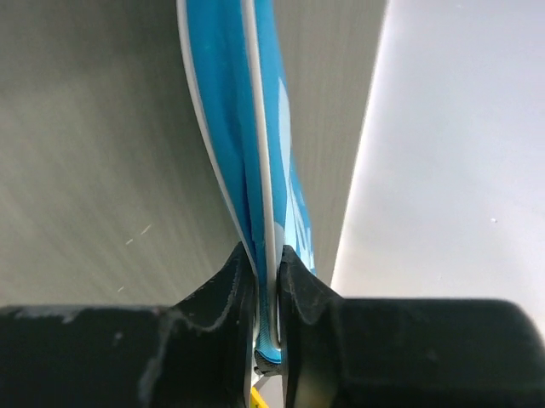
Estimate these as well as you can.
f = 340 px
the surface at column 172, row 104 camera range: 0.256 metres
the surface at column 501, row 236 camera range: 0.518 metres
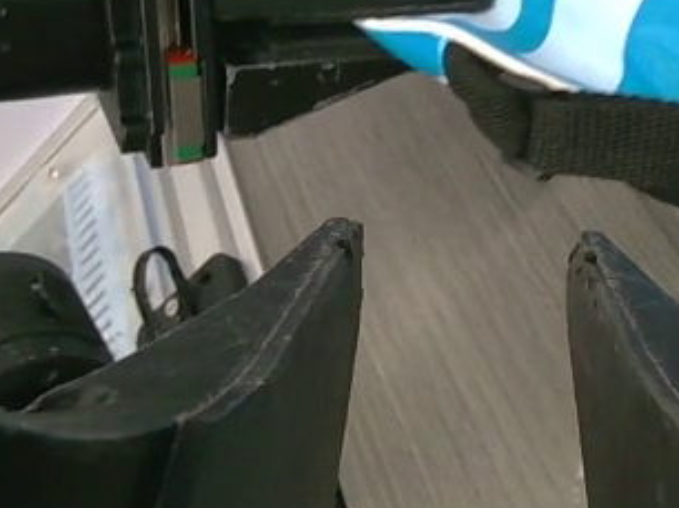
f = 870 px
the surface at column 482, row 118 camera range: 0.201 metres
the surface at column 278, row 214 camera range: 0.434 metres
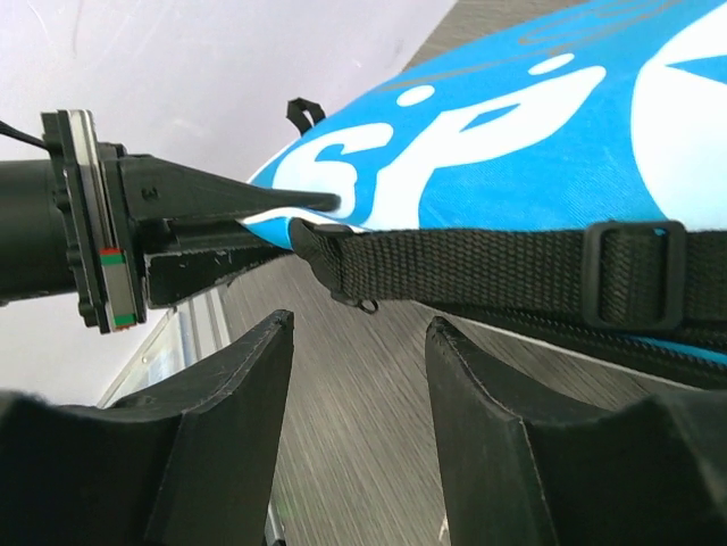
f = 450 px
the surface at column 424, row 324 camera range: 0.260 metres
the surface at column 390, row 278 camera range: 0.120 metres
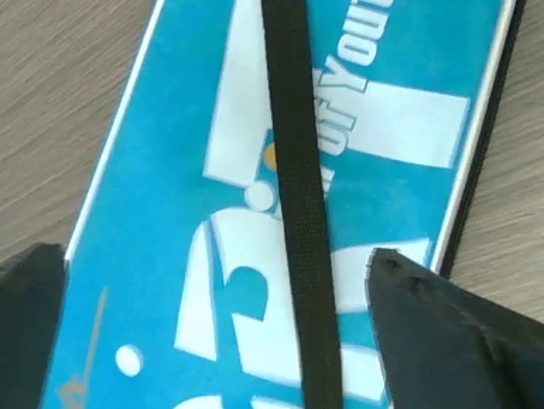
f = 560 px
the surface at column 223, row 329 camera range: 0.271 metres
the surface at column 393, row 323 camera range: 0.131 metres
